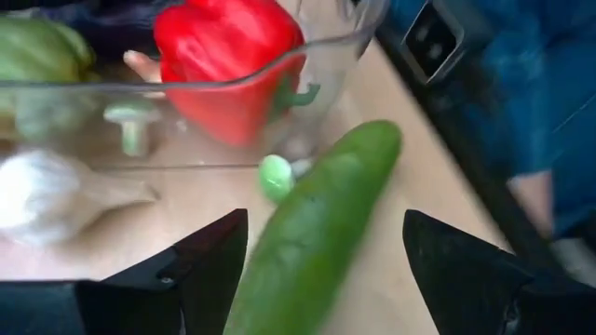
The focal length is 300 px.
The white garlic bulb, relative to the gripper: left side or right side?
left
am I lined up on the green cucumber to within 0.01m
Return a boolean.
false
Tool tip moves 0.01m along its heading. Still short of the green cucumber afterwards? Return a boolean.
true
